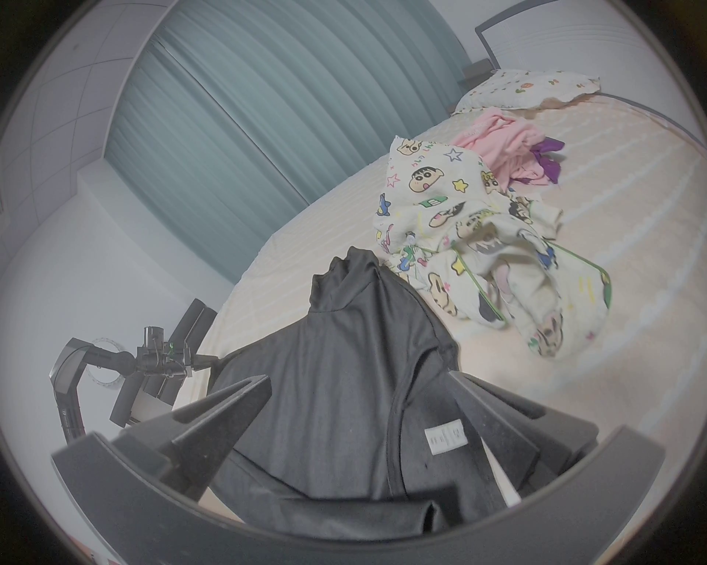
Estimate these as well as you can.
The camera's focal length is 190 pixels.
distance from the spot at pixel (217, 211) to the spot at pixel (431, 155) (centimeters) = 209.8
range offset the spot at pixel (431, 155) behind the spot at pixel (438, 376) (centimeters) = 9.2
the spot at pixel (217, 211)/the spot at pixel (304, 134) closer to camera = spot at pixel (304, 134)
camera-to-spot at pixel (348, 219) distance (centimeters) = 58.5
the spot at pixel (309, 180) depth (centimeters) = 141.2
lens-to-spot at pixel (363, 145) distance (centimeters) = 121.4
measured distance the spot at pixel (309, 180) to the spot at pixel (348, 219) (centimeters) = 108.7
